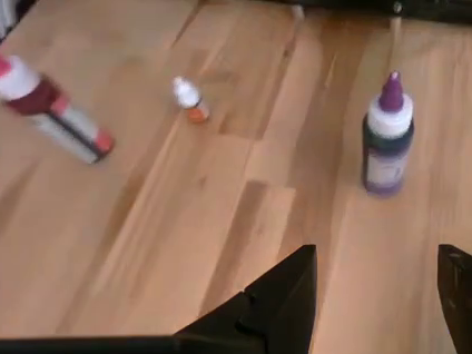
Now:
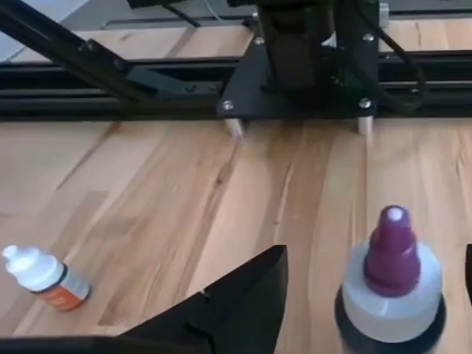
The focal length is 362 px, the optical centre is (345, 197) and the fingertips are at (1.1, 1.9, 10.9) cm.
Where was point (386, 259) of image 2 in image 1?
[388, 94]
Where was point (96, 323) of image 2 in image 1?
[216, 132]
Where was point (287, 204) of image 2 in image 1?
[333, 76]
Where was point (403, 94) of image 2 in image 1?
[428, 2]
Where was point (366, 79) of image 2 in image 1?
out of view
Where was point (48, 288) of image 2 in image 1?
[192, 107]
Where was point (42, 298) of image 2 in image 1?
[186, 112]
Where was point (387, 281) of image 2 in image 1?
[388, 103]
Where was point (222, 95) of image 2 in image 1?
out of view
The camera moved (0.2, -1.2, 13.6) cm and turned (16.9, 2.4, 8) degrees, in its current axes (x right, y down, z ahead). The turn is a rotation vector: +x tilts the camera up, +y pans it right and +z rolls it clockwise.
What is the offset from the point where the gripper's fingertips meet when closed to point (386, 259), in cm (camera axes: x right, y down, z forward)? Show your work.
Match in image 1: (388, 94)
Lens distortion: small
Without the rotation = (388, 94) rotated by (-16.9, -2.4, -8) degrees = (364, 200)
Shift in y = 200 - 259 = -59 px
Pixels from centre = 200 - 197 = 3 px
Depth = (focal length * move down - pixels from centre * move ahead) / shift = (362 * (-1.2) - 3 * 13.6) / (-59) = (-434.4 - 40.8) / (-59) = -475.2 / (-59) = 8.1 cm
Right of the camera = (x - centre x) * depth / focal length = (386 - 345) * 8.1 / 362 = 0.9 cm
Down from the camera = (y - centre y) * depth / focal length = (259 - 197) * 8.1 / 362 = 1.4 cm
From the fingertips = (right, down, depth) - fingertips = (0.9, 1.4, 8.1) - (1.1, 1.9, 10.9) = (-0.2, -0.5, -2.8) cm
Between the fingers? maybe
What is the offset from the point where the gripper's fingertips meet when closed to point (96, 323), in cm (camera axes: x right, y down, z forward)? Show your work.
Match in image 1: (216, 132)
Lens distortion: small
Without the rotation = (216, 132) rotated by (-16.9, -2.4, -8) degrees = (198, 259)
Shift in x = 198 - 96 = 102 px
Pixels from centre = 198 - 345 = -147 px
Depth = (focal length * move right - pixels from centre * move ahead) / shift = (362 * 0.2 - (-147) * 13.6) / 102 = (72.4 - (-1999.2)) / 102 = 2071.6 / 102 = 20.3 cm
Right of the camera ≈ -14.2 cm
Down from the camera ≈ 7.2 cm
From the fingertips = (right, down, depth) - fingertips = (-14.2, 7.2, 20.3) - (1.1, 1.9, 10.9) = (-15.3, 5.3, 9.4) cm
Between the fingers? no
